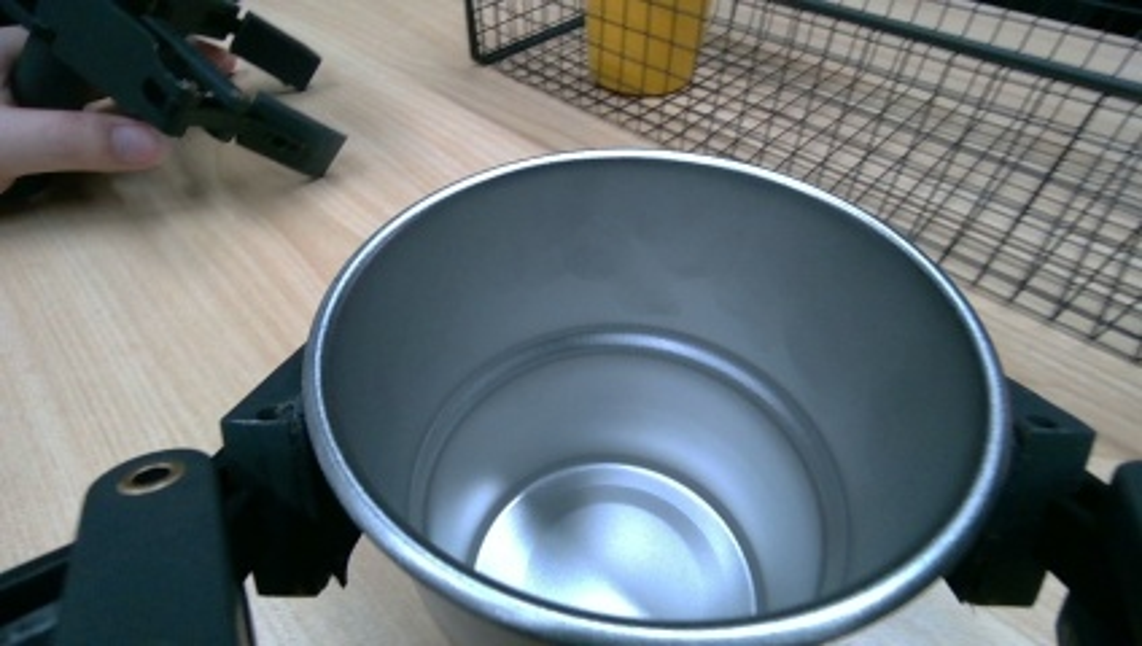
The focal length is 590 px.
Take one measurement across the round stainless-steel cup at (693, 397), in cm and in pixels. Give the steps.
Real size ≈ 7.8 cm
Endpoints: (305, 397), (1005, 397)
Size in the image = 1005 - 305 = 700 px
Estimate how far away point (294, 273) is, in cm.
22.6
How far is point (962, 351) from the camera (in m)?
0.072
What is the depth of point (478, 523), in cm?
11.6
